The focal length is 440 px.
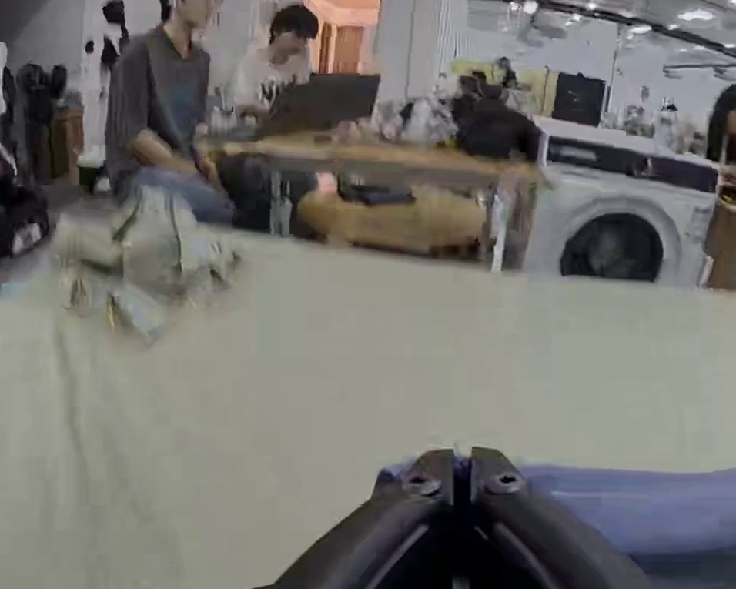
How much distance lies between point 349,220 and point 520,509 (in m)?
1.555

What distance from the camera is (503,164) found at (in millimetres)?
1164

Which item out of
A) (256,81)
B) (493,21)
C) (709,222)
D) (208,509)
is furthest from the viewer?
(493,21)

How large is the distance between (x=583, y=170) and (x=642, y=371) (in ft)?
2.374

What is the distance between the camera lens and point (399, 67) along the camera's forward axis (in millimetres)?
5375

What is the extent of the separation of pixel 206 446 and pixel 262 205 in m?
1.256

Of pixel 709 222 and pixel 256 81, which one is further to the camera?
pixel 256 81

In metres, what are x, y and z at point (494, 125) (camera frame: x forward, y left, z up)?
(1.182, -0.361, 0.498)

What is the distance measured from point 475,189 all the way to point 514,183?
0.131 metres

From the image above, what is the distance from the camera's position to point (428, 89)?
5.466 metres

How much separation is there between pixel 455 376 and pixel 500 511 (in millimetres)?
501

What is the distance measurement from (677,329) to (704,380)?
17.1cm

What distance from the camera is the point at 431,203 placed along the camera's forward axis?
1.799 m

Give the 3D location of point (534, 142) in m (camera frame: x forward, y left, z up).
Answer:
(1.154, -0.475, 0.442)

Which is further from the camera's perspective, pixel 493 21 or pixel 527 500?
pixel 493 21

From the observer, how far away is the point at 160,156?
4.392ft

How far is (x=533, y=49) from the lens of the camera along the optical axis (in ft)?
20.414

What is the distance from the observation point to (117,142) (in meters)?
1.304

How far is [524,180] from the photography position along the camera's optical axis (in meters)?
1.145

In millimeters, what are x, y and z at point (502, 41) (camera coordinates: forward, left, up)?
(6245, -2103, 4236)

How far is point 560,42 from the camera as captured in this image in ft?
19.972

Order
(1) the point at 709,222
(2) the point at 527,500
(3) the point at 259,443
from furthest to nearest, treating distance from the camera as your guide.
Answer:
(1) the point at 709,222 → (3) the point at 259,443 → (2) the point at 527,500

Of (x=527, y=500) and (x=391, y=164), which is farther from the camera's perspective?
(x=391, y=164)
